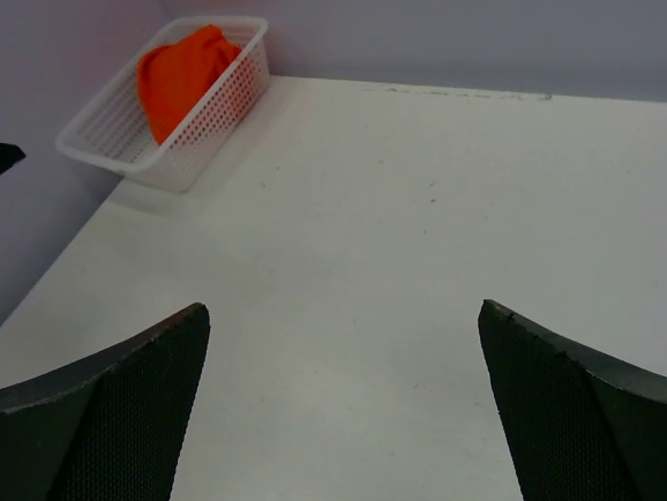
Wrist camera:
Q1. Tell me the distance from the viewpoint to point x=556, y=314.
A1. 440 millimetres.

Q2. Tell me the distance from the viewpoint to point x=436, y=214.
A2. 554 millimetres.

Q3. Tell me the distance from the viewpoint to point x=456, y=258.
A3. 513 millimetres.

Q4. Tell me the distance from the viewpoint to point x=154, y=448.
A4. 108 millimetres.

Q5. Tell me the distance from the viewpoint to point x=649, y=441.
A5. 65 millimetres.

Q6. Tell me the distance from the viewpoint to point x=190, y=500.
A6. 466 millimetres.

